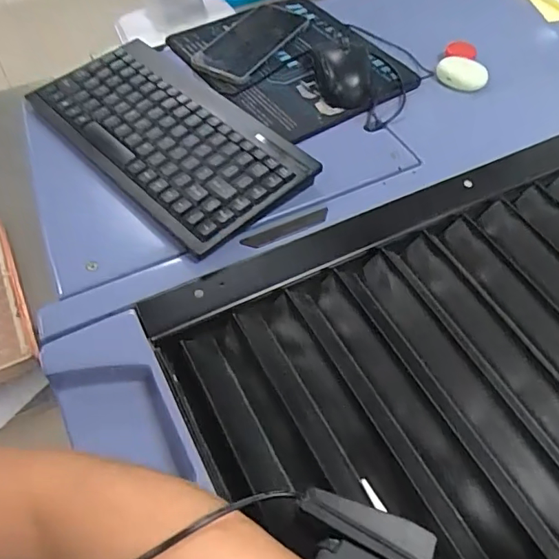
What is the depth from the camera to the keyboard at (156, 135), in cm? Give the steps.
Edge pixels: (90, 61), (260, 216)
Physical size across the view ≈ 22.8 cm
Size in pixels = √((260 - 90)² + (216 - 61)²) = 230 px
Focal length ≈ 510 px
Distance from the camera = focal length · physical size / size in pixels = 510 · 22.8 / 230 = 50.6 cm
